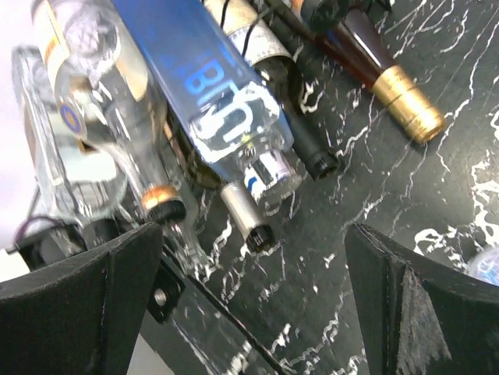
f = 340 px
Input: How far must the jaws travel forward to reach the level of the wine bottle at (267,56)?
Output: 21.7 cm
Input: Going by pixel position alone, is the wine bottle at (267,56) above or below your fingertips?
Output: Above
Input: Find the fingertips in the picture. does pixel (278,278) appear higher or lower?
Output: Lower
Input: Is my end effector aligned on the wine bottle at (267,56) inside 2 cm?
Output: No
